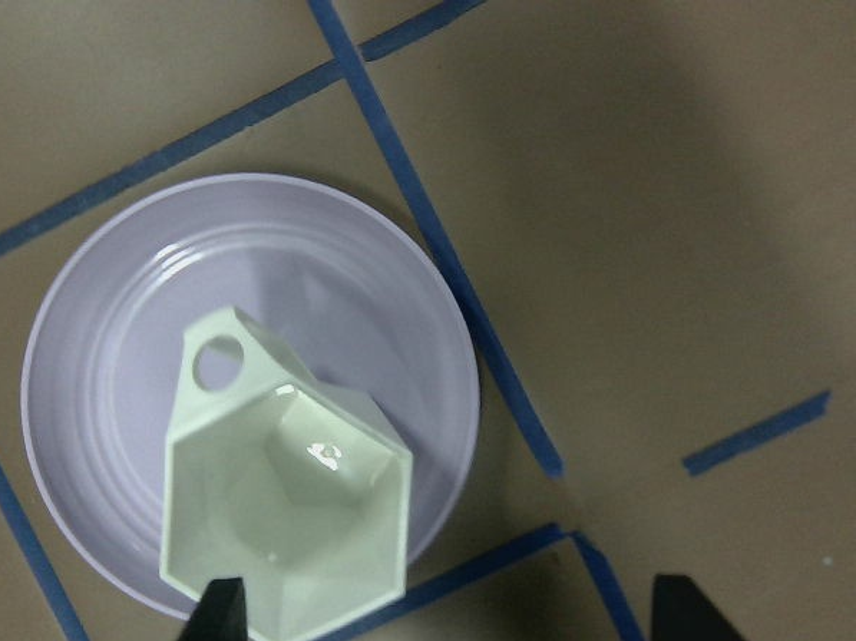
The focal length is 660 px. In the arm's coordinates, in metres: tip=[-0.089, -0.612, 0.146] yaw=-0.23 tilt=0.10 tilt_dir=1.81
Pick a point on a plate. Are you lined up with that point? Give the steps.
Plate: pixel (287, 250)
Spot straight below the gripper: (442, 468)
Offset right in the picture: about -0.071 m
Offset up in the picture: about 0.100 m
Picture right, in the arm's axes = (cos(yaw), sin(yaw)) = (cos(-0.23), sin(-0.23)) = (0.974, -0.228)
Picture up, in the arm's axes = (-sin(yaw), cos(yaw)) = (0.228, 0.974)
Move = offset right * picture right + offset up * picture up = -0.071 * (0.974, -0.228) + 0.100 * (0.228, 0.974) = (-0.046, 0.114) m
New position = tip + move = (-0.089, -0.612) + (-0.046, 0.114) = (-0.135, -0.498) m
Length of the move = sqrt((-0.046)^2 + 0.114^2) = 0.123 m
Lined up (within 0.02 m)? 0.123 >= 0.02, so no
